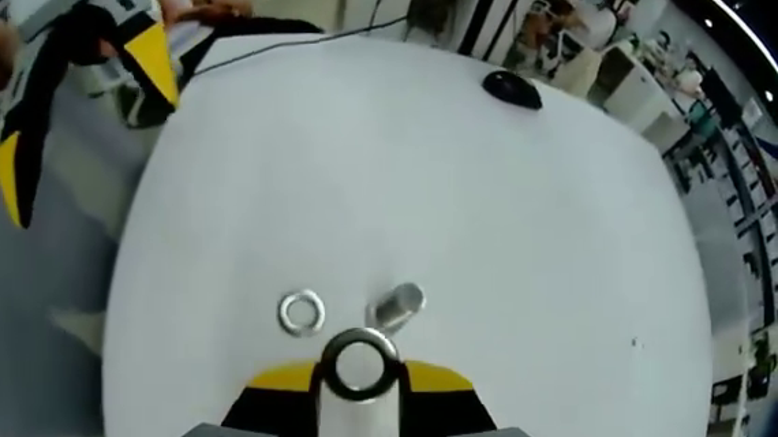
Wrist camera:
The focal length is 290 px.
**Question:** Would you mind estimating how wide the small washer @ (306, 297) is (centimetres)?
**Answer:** Approx. 3.3 centimetres

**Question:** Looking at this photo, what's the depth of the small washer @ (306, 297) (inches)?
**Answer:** Approx. 8.3 inches

